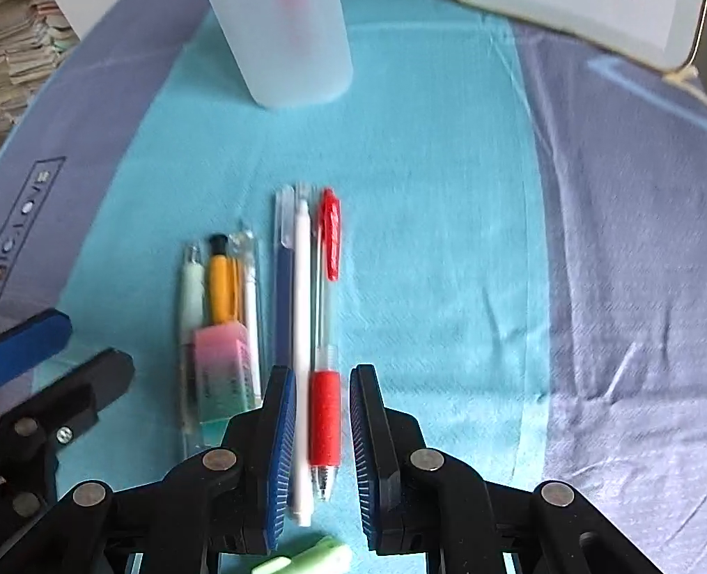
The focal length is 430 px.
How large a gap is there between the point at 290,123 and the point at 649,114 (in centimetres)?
22.8

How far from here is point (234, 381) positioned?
6.19 inches

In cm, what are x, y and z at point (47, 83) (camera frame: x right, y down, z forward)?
(-30.4, -20.2, 31.4)

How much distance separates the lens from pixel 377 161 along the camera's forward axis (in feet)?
0.706

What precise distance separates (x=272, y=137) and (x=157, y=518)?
213mm

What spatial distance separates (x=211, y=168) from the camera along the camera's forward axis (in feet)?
0.751

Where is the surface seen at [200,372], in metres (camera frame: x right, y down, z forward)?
(-0.060, 0.034, 0.160)

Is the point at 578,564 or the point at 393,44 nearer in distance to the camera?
the point at 578,564

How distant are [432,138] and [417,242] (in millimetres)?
64

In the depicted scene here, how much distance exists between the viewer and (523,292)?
177mm

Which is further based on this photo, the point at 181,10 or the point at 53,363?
the point at 181,10

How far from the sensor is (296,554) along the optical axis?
5.63 inches

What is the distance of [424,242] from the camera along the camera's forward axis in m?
0.193

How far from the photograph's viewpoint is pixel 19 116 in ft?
3.526

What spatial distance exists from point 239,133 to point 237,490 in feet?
0.702

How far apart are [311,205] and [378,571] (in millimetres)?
167

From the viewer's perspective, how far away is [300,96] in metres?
0.233

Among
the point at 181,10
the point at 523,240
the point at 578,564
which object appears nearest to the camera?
the point at 578,564

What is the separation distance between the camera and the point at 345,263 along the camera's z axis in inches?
7.60

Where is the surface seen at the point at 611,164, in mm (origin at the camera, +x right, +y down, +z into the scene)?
(142, -65, 197)

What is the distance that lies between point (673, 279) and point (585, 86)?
0.440 ft

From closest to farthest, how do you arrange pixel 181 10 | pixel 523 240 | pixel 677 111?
1. pixel 523 240
2. pixel 677 111
3. pixel 181 10
